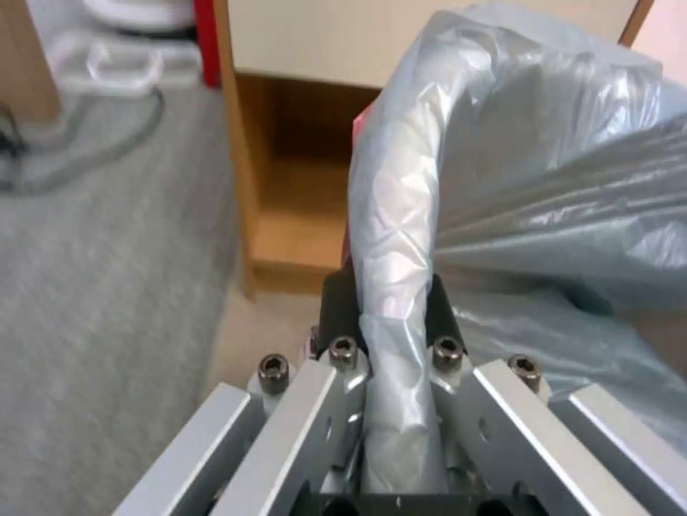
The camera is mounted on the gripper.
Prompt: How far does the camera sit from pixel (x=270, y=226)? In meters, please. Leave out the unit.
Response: 0.525

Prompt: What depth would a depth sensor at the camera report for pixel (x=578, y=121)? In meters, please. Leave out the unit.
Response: 0.126

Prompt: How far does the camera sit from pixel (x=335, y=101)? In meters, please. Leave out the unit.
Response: 0.666

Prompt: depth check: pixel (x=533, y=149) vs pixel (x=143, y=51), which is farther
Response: pixel (x=143, y=51)

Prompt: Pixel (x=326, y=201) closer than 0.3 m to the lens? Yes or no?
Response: no

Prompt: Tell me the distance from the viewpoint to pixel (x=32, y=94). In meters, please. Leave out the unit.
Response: 0.684

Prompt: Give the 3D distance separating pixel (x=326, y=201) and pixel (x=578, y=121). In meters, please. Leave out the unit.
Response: 0.461

